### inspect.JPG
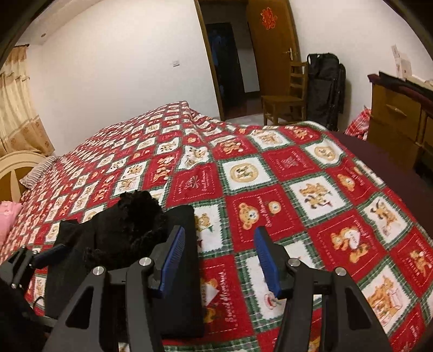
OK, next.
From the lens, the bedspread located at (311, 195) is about 0.226 metres away.
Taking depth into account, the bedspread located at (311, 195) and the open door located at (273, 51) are 2.249 metres apart.
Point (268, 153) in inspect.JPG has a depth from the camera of 0.330 metres.
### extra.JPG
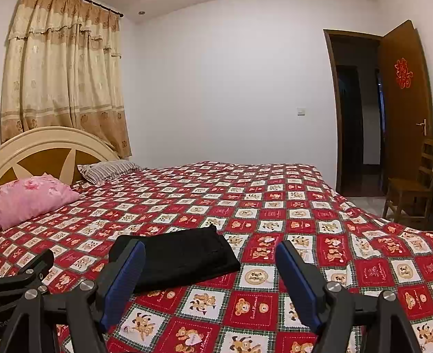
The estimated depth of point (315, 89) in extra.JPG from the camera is 2.110 metres.
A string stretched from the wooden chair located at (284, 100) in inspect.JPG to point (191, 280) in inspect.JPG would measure 1.742 metres.
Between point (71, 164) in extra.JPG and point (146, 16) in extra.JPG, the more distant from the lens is point (146, 16) in extra.JPG.
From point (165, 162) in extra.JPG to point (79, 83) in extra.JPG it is 1.479 metres.
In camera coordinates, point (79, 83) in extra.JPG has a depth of 1.622 metres.
